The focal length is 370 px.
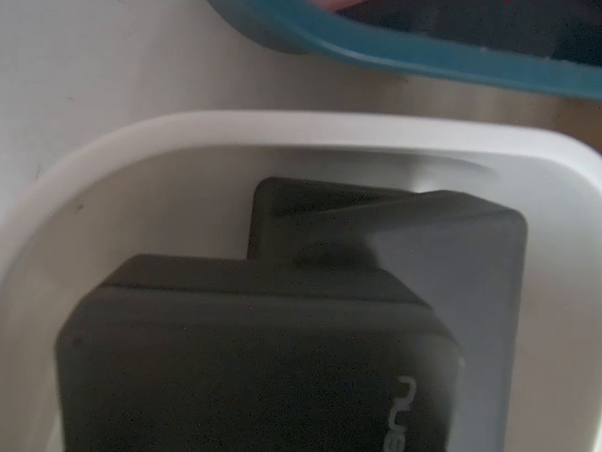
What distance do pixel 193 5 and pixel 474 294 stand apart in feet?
0.380

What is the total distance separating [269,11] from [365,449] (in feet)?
0.237

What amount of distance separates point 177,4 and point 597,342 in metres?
0.155

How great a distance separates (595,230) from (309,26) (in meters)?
0.092

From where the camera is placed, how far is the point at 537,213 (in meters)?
0.117

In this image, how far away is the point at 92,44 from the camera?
10.7cm

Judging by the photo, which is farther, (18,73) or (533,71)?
(18,73)

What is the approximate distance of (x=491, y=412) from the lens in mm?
120

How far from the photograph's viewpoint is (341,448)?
0.220 ft

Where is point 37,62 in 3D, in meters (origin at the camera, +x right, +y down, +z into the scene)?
(-0.081, -0.047, 0.103)

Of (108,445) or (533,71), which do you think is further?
(533,71)

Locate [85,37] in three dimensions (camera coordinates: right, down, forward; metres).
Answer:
(-0.067, -0.055, 0.106)

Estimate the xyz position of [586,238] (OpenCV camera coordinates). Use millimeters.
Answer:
(75, 3, 111)

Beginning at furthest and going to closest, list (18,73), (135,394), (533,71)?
(18,73) → (533,71) → (135,394)

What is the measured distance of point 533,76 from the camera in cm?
8.1

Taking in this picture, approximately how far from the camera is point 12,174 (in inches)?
4.21

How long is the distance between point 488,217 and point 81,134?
12.2 centimetres

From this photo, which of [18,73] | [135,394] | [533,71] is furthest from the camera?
[18,73]

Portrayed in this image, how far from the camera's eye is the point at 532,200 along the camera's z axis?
0.114 meters

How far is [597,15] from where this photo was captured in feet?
0.536

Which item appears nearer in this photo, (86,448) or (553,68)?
(86,448)

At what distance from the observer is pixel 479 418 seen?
0.119m

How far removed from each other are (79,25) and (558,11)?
0.175 metres
